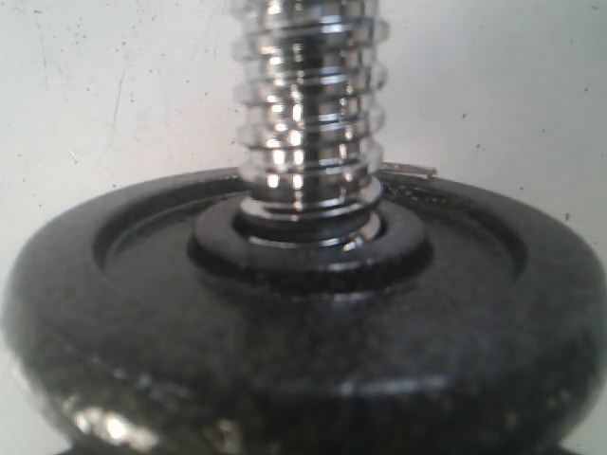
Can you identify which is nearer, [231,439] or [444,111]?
[231,439]

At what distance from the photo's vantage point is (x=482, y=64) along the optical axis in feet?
0.432

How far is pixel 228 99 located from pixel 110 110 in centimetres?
3.3

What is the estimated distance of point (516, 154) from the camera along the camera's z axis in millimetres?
137

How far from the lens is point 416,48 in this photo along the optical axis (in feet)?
0.428

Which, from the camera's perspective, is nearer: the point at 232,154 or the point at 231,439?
the point at 231,439

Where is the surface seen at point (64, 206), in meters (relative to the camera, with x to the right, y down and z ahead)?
(-0.070, 0.000, 0.140)

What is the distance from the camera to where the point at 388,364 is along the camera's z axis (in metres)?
0.060

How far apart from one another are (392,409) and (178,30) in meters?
0.111

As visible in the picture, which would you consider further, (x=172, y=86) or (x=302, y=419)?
(x=172, y=86)

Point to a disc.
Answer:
(295, 323)

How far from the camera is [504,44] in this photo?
13.1 centimetres

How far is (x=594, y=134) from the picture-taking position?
136 millimetres

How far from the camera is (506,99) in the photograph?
134 mm

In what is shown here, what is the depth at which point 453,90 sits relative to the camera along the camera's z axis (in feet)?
0.437

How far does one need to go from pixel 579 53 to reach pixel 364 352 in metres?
0.116

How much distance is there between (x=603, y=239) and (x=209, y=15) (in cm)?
13.2

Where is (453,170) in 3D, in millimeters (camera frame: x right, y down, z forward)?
(45, -11, 138)
